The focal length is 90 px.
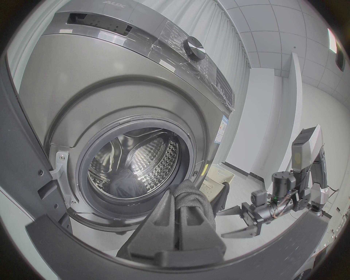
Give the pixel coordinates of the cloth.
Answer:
(191, 198)

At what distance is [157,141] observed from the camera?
54.0 centimetres

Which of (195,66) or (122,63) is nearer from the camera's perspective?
(122,63)

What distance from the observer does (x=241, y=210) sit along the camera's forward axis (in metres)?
0.198

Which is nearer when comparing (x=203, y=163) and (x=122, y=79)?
(x=122, y=79)

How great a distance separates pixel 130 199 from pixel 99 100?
33.6 centimetres

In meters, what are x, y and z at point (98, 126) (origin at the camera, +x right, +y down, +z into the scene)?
(-0.120, -0.021, 0.124)

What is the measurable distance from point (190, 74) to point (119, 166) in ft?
1.630

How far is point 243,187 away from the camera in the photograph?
4.225 feet

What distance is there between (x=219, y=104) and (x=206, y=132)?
10.2cm

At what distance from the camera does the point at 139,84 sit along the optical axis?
0.455 feet

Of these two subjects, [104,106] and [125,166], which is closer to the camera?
[104,106]

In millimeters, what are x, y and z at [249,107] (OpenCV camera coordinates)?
(1832, -799, 1876)

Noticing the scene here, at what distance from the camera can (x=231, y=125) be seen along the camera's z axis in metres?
1.807

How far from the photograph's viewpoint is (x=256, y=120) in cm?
177.8

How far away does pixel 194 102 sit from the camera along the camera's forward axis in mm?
216

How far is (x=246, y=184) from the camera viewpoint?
1.414 metres
